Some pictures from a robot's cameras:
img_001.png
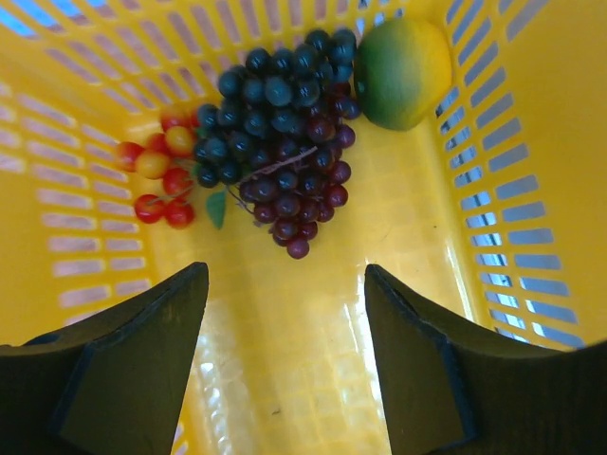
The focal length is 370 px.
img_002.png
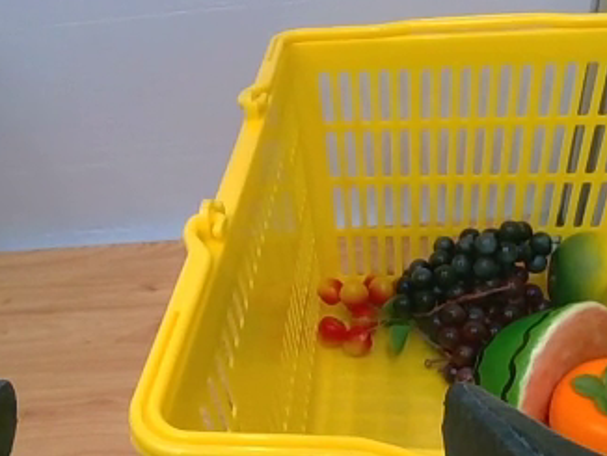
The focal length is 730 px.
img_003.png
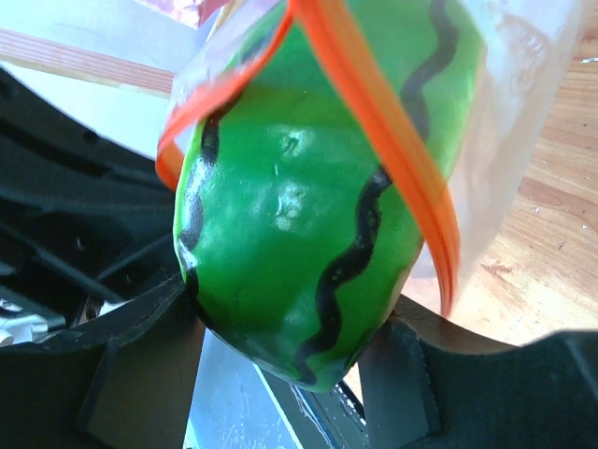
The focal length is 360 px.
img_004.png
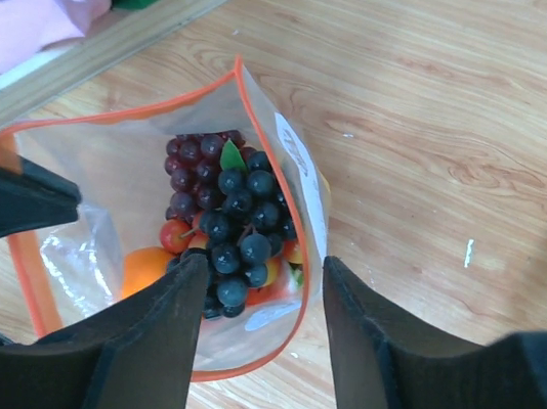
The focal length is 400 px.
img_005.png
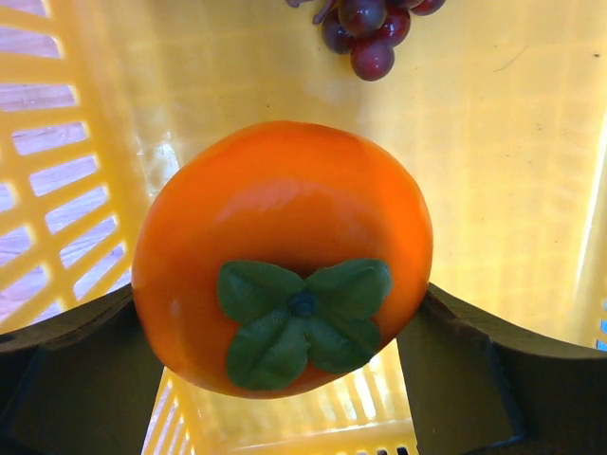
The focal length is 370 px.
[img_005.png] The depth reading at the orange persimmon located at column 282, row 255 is 8.6 cm.
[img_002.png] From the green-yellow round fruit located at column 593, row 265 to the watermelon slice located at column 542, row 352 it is 12.6 cm.
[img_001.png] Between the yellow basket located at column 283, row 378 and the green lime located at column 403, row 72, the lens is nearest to the green lime.
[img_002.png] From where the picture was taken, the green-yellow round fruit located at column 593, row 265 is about 59.4 cm away.
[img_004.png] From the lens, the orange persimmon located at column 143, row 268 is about 28.6 cm away.
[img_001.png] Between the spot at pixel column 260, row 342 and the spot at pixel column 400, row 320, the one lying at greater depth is the spot at pixel column 260, row 342.
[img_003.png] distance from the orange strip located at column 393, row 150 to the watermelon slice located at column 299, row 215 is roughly 2.4 cm
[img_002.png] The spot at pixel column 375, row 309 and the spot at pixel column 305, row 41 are 23.2 cm apart.
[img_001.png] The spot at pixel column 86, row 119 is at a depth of 26.6 cm.
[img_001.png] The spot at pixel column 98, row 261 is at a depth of 24.6 cm.
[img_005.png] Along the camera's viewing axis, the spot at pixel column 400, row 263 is 9.3 cm out.
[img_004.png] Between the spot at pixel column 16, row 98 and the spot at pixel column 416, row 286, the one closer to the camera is the spot at pixel column 416, row 286.
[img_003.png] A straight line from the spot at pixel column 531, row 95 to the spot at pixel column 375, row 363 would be 24.9 cm long.
